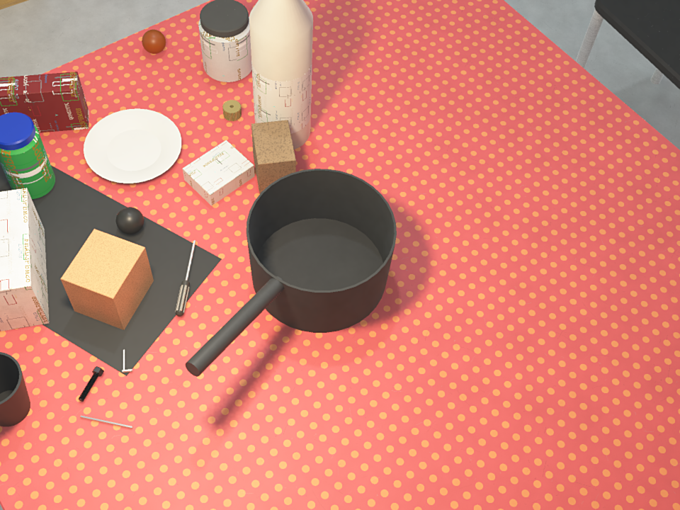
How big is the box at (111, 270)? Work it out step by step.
Real span ≈ 12.0 cm
Opposite edges: (85, 315), (129, 242)
Apparent span = sqrt((129 - 85)^2 + (315 - 242)^2) = 85 px
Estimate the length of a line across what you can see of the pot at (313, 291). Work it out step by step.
Real span ≈ 18.0 cm
Opposite edges: (250, 265), (368, 315)
Apparent span = sqrt((368 - 250)^2 + (315 - 265)^2) = 128 px
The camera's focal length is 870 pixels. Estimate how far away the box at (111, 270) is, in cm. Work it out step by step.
Distance from the camera = focal length * real span / apparent span = 870 * 12.0 / 85 = 122.8 cm
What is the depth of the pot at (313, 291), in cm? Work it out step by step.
Distance from the camera = focal length * real span / apparent span = 870 * 18.0 / 128 = 122.3 cm
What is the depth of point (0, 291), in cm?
110.1
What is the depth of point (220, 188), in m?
1.30
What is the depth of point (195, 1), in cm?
267.5
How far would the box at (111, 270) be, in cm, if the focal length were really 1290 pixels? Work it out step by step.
Distance from the camera = focal length * real span / apparent span = 1290 * 12.0 / 85 = 182.1 cm
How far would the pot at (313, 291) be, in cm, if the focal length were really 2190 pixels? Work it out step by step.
Distance from the camera = focal length * real span / apparent span = 2190 * 18.0 / 128 = 308.0 cm
